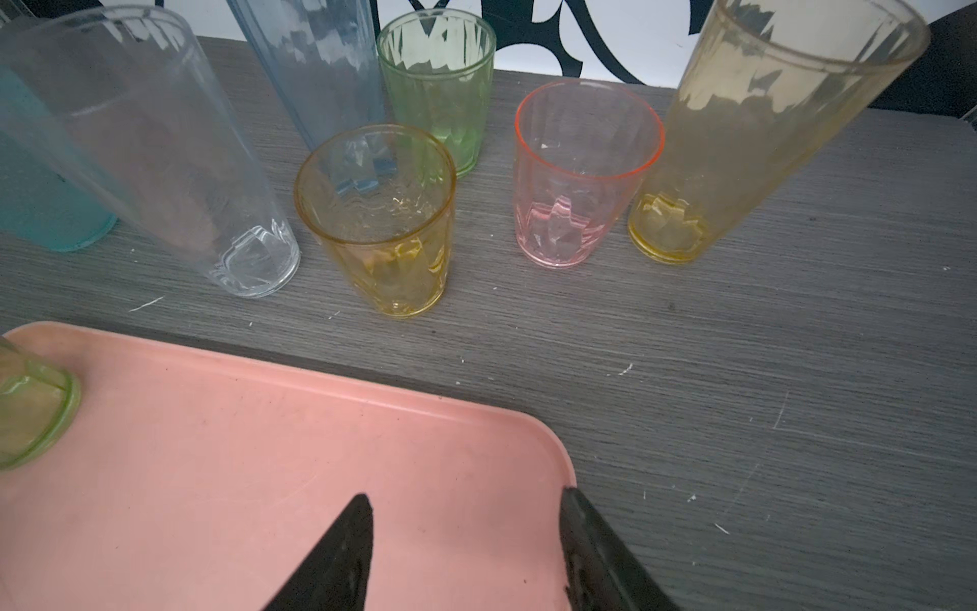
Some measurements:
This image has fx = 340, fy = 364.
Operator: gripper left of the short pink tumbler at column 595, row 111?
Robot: Yes
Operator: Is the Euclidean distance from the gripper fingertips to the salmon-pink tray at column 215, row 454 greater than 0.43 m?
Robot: No
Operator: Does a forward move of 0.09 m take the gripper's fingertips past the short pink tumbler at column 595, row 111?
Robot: No
